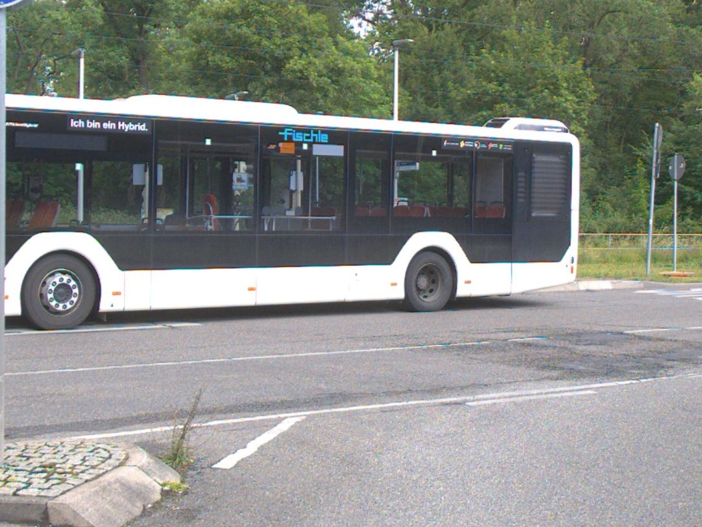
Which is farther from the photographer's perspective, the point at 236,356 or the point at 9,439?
the point at 236,356

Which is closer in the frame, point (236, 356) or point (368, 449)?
point (368, 449)

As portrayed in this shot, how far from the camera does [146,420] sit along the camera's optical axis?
8.01 m

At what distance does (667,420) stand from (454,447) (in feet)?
6.74

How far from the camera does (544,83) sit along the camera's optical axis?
2070 inches

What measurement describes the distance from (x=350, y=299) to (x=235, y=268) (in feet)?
6.48

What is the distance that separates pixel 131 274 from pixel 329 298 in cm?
314

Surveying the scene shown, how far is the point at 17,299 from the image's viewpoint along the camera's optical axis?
13531 mm

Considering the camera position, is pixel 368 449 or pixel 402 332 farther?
pixel 402 332

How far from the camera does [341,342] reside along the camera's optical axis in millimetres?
13136

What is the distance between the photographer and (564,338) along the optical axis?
44.8 ft

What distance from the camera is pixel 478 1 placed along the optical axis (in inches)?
3019

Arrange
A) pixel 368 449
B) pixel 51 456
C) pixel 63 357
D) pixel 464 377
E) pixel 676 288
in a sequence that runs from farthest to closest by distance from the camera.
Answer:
1. pixel 676 288
2. pixel 63 357
3. pixel 464 377
4. pixel 368 449
5. pixel 51 456

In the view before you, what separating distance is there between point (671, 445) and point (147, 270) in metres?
8.66

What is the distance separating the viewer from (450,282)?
17.4 metres

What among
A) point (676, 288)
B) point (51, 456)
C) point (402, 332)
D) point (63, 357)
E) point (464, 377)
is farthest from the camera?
point (676, 288)

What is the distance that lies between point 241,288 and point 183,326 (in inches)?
45.5

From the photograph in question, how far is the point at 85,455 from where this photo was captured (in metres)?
6.16

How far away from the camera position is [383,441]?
23.9 ft

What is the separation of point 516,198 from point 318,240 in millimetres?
3981

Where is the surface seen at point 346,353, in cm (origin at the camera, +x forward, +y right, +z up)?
(1205, -5, -95)

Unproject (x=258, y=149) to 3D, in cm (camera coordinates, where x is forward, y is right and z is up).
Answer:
(1539, -132, 156)

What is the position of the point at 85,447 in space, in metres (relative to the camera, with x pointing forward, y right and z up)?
(6.26, -1.53, -1.00)
